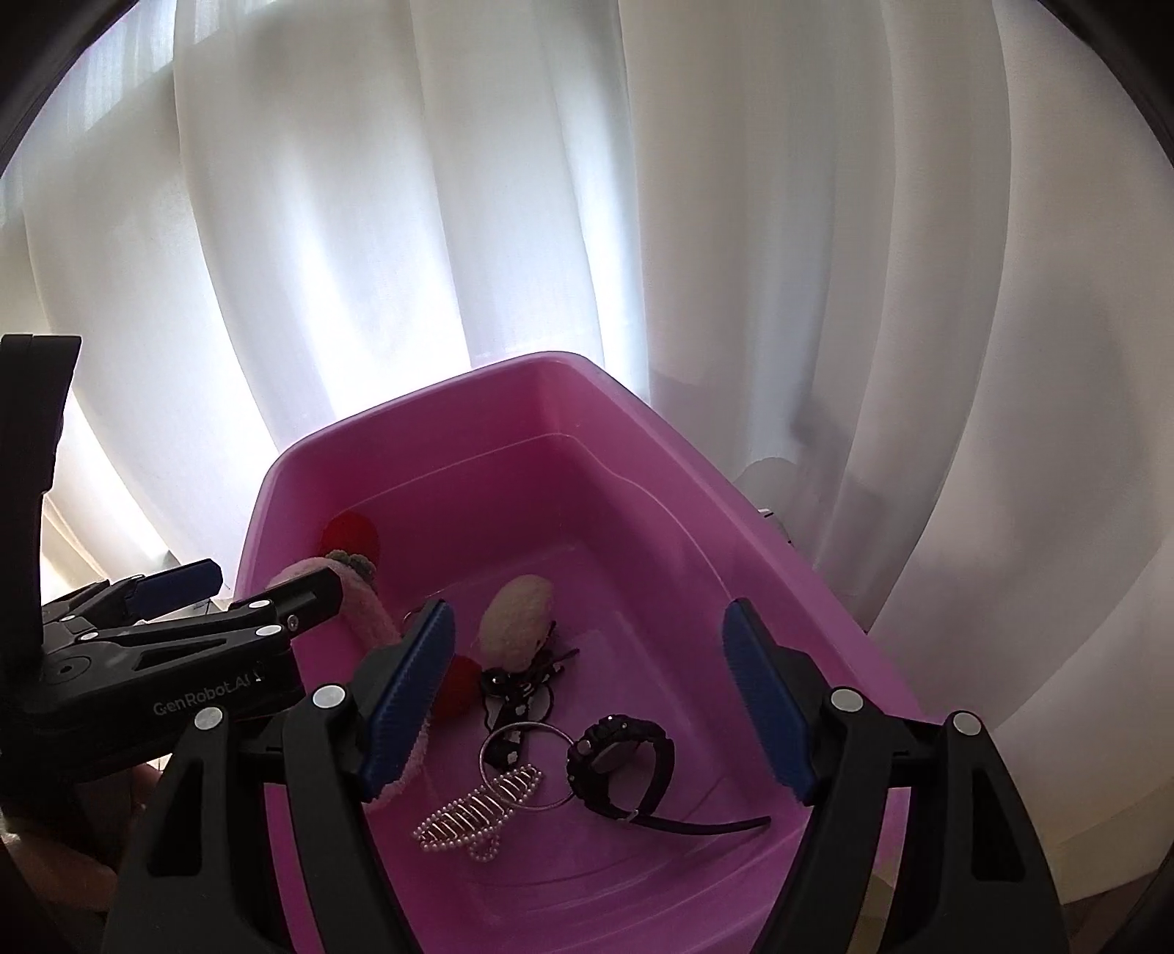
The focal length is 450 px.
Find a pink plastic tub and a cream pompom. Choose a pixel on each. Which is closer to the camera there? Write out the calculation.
Pink plastic tub: pixel (660, 470), depth ≈ 25.5 cm
Cream pompom: pixel (516, 613), depth ≈ 32.9 cm
Comparison: 25.5 < 32.9
Answer: pink plastic tub
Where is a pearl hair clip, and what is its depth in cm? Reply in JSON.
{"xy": [476, 812], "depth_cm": 23.3}
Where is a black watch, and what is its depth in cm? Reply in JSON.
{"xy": [624, 756], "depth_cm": 27.3}
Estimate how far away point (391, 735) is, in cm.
6.9
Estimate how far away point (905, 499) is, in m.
0.240
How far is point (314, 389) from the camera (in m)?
0.299
